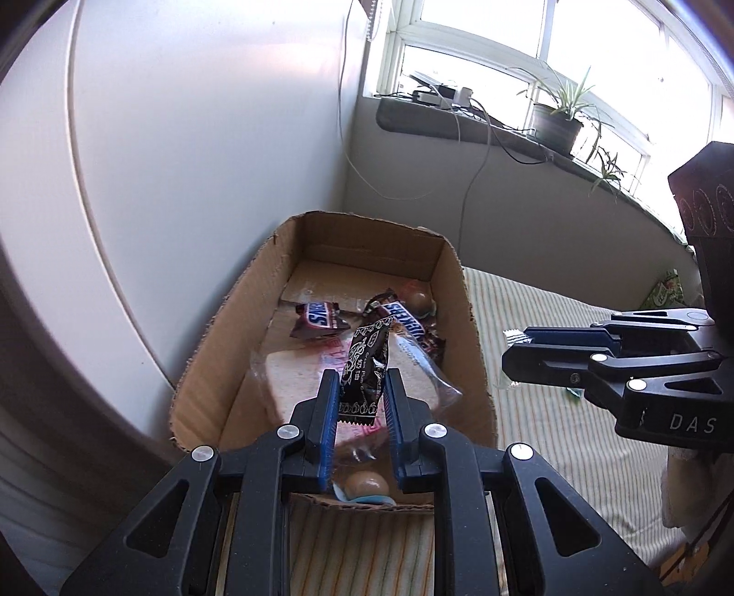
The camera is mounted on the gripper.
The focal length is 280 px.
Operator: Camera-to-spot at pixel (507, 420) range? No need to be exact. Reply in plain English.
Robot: Somewhere near 20 cm.
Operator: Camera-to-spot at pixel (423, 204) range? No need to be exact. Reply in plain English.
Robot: Somewhere near 65 cm.
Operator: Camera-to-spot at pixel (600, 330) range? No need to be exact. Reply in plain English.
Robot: Somewhere near 11 cm.
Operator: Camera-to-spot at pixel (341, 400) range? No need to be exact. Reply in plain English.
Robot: Somewhere near 11 cm.
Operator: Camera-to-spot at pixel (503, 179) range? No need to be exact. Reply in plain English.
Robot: Somewhere near 57 cm.
